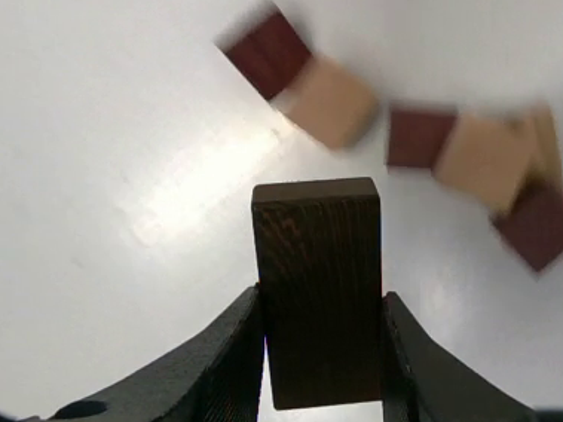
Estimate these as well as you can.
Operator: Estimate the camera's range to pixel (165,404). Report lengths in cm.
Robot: 7.6 centimeters
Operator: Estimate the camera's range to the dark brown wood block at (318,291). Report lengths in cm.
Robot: 13.9 centimeters
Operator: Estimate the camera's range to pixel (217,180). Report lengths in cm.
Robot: 27.6 centimeters
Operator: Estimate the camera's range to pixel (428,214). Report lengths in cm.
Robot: 26.0 centimeters
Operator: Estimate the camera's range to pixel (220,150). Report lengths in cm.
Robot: 27.4 centimeters
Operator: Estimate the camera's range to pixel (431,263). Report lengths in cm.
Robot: 26.3 centimeters
